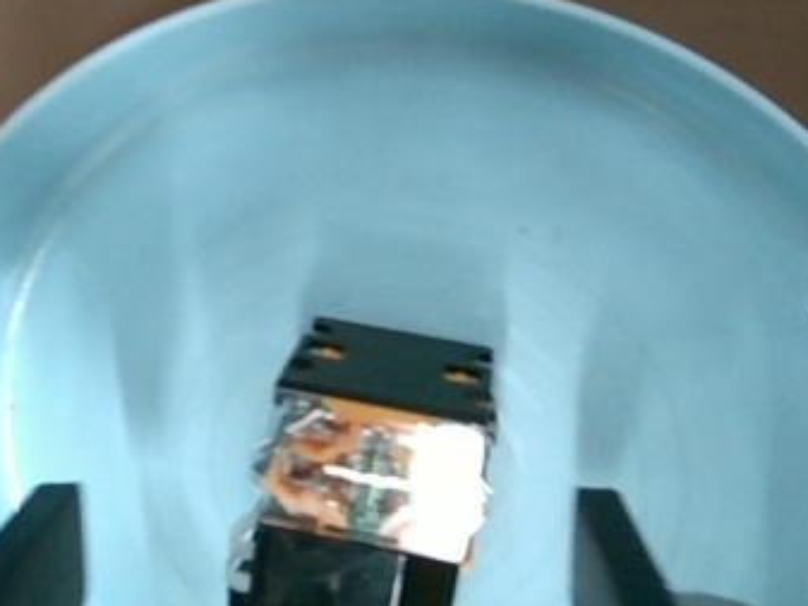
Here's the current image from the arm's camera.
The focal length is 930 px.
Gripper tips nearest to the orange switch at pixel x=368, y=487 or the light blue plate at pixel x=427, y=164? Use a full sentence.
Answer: Of the orange switch at pixel x=368, y=487 and the light blue plate at pixel x=427, y=164, the one the claw is nearest to is the orange switch.
